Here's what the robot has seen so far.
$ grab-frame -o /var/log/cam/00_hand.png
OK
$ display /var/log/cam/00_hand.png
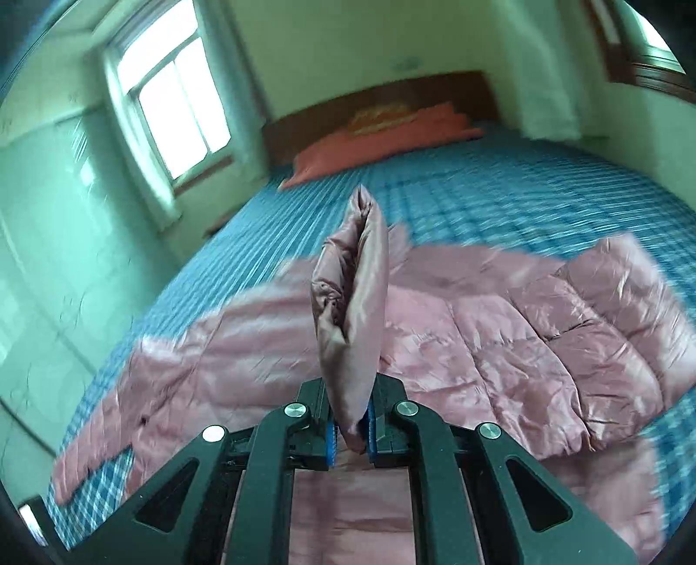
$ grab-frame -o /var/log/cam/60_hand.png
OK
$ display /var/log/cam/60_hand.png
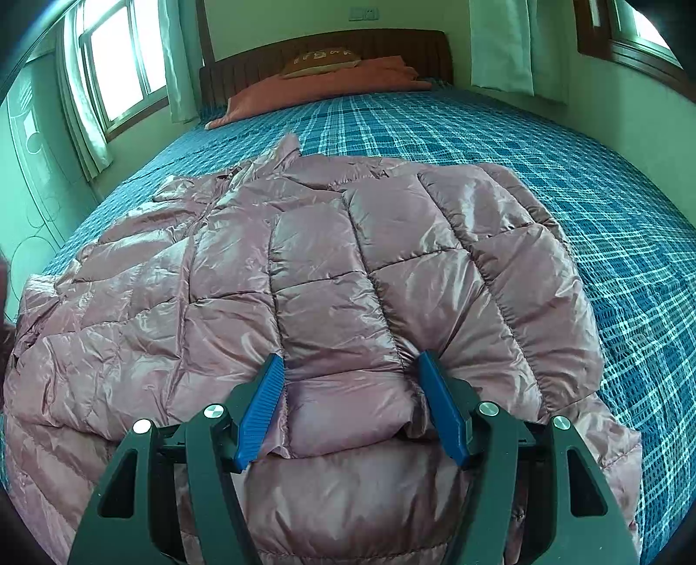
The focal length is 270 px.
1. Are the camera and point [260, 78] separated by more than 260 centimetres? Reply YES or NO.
NO.
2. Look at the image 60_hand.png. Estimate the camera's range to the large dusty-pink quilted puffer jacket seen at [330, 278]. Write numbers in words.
Thirteen centimetres.
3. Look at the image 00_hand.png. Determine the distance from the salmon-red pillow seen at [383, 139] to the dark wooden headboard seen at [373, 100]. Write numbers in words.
Forty-eight centimetres.
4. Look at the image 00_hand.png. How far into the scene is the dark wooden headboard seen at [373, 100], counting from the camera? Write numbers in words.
One hundred thirty-three centimetres.
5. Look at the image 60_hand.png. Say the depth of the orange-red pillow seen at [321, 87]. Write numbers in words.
Ninety-two centimetres.
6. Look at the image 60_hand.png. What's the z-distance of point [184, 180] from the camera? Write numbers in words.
Twenty-nine centimetres.
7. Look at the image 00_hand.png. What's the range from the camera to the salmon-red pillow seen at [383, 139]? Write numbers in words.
One hundred thirteen centimetres.
